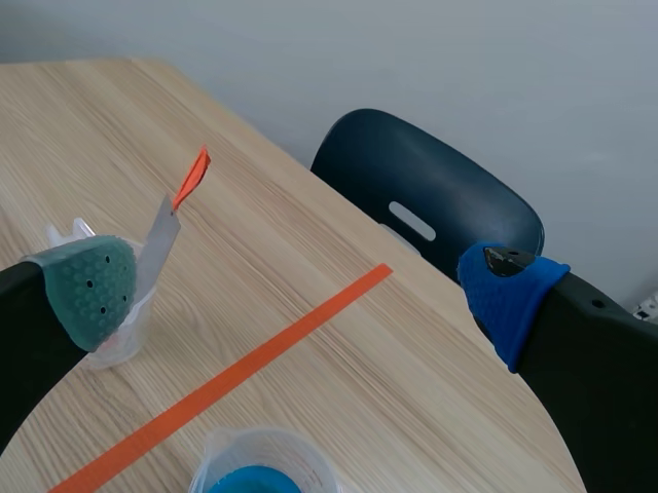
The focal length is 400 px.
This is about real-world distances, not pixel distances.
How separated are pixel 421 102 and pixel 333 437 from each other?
37.16 inches

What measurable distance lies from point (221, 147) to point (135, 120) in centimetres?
14.0

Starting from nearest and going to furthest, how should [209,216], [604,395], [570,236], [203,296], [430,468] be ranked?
[604,395]
[430,468]
[203,296]
[209,216]
[570,236]

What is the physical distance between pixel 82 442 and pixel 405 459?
267mm

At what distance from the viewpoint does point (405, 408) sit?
1.312 ft

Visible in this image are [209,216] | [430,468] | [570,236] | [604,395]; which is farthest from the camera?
[570,236]

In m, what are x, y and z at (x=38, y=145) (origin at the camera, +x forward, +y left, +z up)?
(0.527, 0.394, 0.132)

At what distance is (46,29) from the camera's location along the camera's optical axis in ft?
3.437

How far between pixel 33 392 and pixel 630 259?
1.662 metres

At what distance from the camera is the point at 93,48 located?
106.6cm

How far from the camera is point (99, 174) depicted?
1.710 ft

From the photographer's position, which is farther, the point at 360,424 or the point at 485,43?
the point at 485,43

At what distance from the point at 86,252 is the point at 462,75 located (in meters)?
1.108

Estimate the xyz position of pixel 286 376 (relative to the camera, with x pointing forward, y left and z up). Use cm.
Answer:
(39.0, 4.8, -12.8)

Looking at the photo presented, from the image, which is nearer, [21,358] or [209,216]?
[21,358]

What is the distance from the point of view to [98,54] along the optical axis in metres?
1.079

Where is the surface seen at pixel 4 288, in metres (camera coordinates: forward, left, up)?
(0.073, 0.061, -0.008)

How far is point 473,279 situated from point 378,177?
646mm

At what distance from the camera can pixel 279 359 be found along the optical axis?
1.314 ft

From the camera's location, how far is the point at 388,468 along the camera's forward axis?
352 mm

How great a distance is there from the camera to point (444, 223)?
70.3 centimetres

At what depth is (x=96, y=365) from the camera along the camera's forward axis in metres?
0.331

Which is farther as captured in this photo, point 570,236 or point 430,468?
point 570,236
